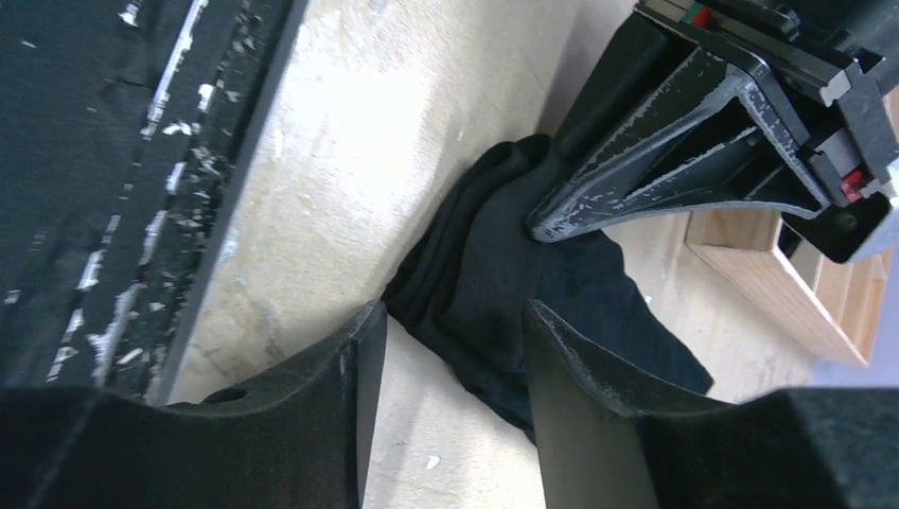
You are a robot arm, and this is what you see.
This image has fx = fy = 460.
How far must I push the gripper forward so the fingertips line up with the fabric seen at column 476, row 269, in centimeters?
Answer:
approx. 1.7cm
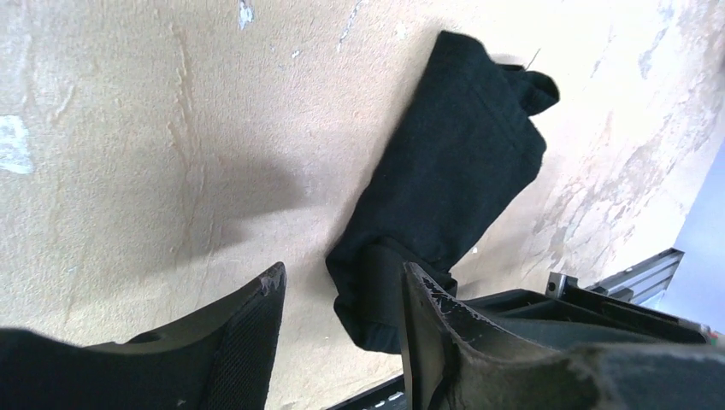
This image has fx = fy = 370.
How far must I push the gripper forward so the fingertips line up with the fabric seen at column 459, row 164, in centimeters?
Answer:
approx. 7.8cm
